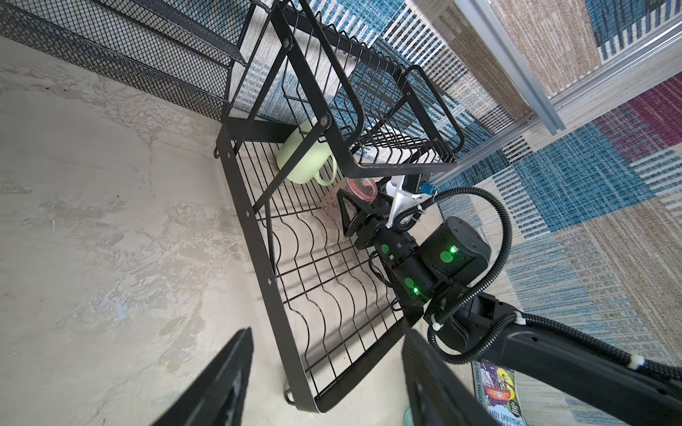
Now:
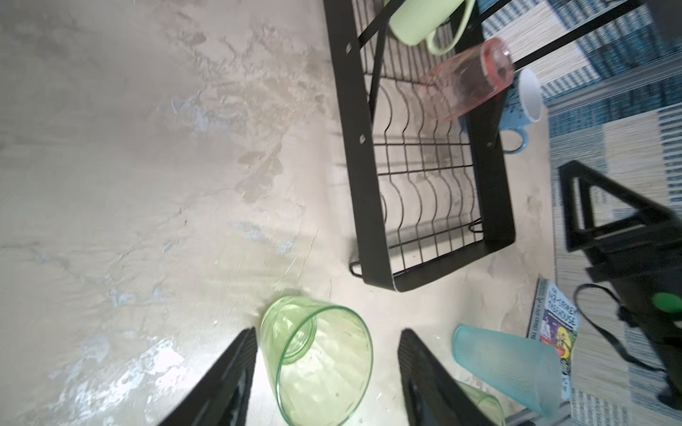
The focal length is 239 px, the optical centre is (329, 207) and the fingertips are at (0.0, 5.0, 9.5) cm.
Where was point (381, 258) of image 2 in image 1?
[302, 384]
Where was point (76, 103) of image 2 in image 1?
out of view
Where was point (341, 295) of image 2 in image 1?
out of view
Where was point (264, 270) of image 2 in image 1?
out of view
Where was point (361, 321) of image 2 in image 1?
out of view
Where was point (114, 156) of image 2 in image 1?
[24, 380]
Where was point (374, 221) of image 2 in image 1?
[290, 351]
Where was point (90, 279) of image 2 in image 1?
out of view
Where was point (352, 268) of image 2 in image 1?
[287, 396]
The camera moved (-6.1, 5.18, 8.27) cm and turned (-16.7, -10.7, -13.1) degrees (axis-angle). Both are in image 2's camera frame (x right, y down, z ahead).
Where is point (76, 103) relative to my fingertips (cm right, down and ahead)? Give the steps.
Match in image 1: out of view, so can't triangulate
Depth by eye ≈ 18.9 cm
Right of the camera ≈ -20.1 cm
Down from the camera ≈ -7.7 cm
From the fingertips = (right, down, depth) - fingertips = (-20.1, -7.7, 18.9) - (0.0, 5.0, 9.5) = (-20.1, -12.7, 9.4) cm
Would the fingertips close on that exact spot? no
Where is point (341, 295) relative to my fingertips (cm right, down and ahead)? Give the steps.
Match in image 1: out of view, so can't triangulate
Depth by eye ≈ 29.3 cm
Right of the camera ≈ 1.4 cm
Down from the camera ≈ 10.2 cm
From the fingertips = (right, down, depth) - fingertips = (1.4, 10.2, 29.3) - (0.0, 5.0, 9.5) = (1.4, 5.2, 19.8) cm
Would the fingertips close on that exact spot? no
